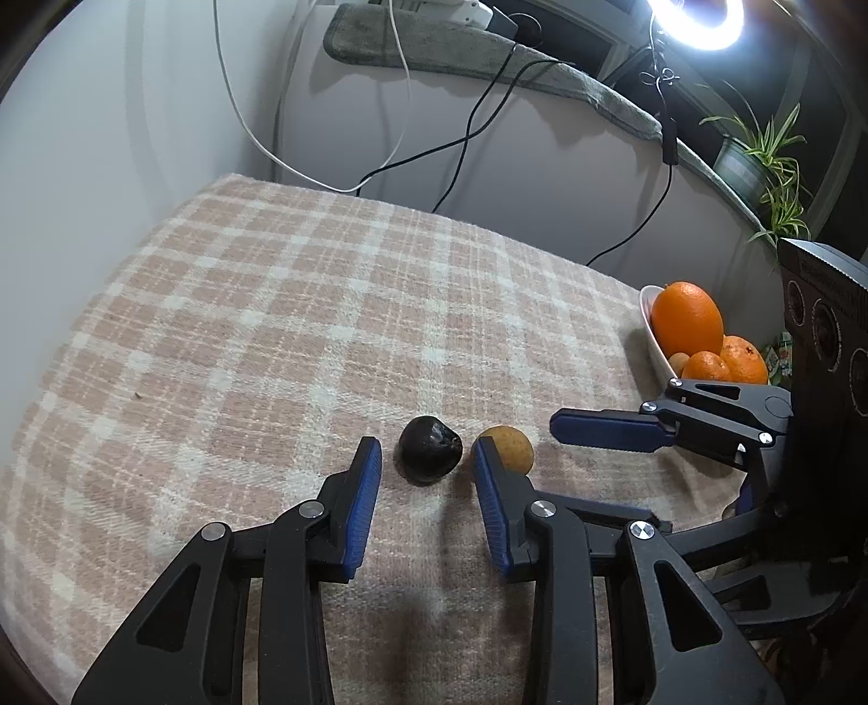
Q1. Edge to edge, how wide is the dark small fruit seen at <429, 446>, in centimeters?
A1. 2.4 centimeters

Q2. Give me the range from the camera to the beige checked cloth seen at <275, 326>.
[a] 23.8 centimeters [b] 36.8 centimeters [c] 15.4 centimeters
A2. [c]

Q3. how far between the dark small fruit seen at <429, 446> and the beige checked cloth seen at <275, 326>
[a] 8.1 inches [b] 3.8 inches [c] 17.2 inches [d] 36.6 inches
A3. [b]

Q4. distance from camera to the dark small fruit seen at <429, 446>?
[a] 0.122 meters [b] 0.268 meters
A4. [a]

